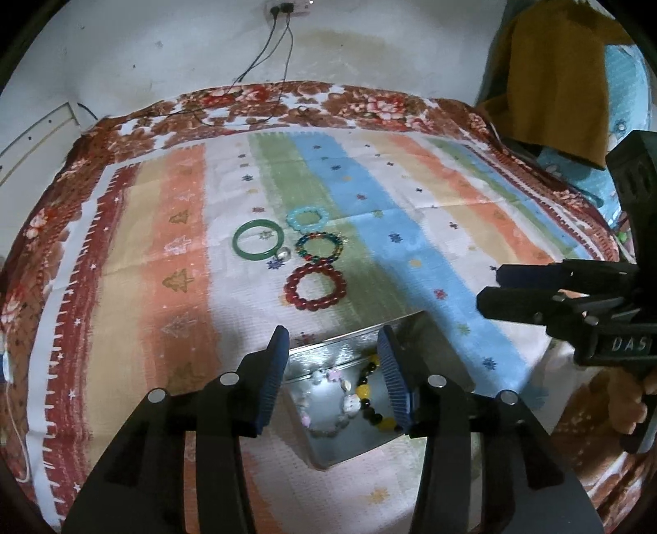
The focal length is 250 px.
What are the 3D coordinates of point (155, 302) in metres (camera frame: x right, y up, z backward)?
(-0.217, -0.038, -0.253)

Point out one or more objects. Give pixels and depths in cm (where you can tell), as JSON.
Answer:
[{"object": "multicolour bead bracelet", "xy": [319, 247]}, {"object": "turquoise bead bracelet", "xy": [307, 219]}, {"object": "pale charm bracelet", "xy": [329, 382]}, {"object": "small silver ring", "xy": [283, 255]}, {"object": "silver metal tin", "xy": [329, 446], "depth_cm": 18.7}, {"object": "red bead bracelet", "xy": [315, 288]}]

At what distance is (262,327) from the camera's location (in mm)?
259

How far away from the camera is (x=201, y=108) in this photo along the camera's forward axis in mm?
678

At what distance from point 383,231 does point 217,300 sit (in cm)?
26.7

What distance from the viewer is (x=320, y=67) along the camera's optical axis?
82.5cm

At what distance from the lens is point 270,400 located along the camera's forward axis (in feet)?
0.26

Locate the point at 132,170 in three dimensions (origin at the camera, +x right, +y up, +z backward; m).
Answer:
(-0.500, 0.251, -0.444)

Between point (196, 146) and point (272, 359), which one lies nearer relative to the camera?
point (272, 359)

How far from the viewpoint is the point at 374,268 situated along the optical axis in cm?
34.1

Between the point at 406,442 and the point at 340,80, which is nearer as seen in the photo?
the point at 406,442

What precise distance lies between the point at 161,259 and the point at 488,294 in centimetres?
37.3

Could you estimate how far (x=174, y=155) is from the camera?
0.50 metres

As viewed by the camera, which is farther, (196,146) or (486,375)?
(196,146)

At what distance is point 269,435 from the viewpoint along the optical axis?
0.604 feet

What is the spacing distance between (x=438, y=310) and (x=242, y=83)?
107.8 centimetres

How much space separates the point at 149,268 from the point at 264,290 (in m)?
0.17

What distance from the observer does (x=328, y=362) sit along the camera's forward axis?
0.730ft
